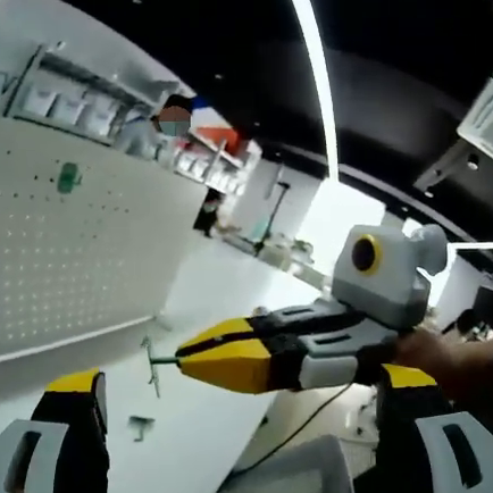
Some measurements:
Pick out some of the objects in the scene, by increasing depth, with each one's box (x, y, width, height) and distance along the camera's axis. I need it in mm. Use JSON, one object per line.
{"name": "white storage bin", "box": [51, 94, 34, 31], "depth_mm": 1379}
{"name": "white storage bin", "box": [78, 103, 38, 33], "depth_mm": 1676}
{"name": "white storage bin", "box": [191, 159, 17, 19], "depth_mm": 3420}

